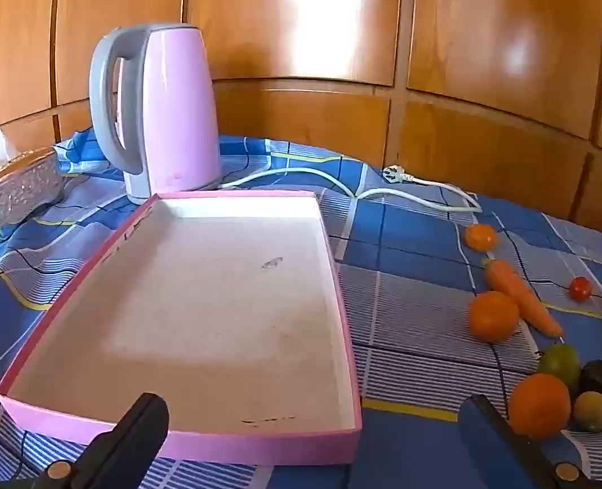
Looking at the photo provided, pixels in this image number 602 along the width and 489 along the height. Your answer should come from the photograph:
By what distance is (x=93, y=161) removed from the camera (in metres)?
0.664

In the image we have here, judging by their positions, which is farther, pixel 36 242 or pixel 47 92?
pixel 47 92

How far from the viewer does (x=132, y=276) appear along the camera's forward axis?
0.274 m

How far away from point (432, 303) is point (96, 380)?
255 millimetres

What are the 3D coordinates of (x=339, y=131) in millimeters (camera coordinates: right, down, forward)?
(65, -198, 582)

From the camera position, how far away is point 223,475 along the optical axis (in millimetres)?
128

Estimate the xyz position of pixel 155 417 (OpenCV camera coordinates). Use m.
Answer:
(-0.043, 0.049, 0.085)

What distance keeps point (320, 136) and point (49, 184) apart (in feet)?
1.565

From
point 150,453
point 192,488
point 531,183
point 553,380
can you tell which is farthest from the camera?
point 531,183

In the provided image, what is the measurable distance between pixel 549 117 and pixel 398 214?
1.266 ft

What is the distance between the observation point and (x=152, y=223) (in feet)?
1.162

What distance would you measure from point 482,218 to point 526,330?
0.246 metres

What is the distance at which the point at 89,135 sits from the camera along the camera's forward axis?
2.140 ft

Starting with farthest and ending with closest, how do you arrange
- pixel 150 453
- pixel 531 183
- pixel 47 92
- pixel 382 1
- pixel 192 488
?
1. pixel 47 92
2. pixel 531 183
3. pixel 382 1
4. pixel 192 488
5. pixel 150 453

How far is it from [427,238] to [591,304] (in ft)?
0.712

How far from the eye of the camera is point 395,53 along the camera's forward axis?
1.642 ft

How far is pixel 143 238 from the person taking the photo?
0.326 m

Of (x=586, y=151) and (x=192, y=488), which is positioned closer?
(x=192, y=488)

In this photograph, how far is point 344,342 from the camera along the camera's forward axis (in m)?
0.172

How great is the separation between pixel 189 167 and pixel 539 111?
58.0 centimetres

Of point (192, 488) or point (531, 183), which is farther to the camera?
point (531, 183)

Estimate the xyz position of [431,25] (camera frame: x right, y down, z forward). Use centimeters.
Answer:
(20.7, -37.4, 46.2)

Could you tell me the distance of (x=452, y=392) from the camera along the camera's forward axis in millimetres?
181
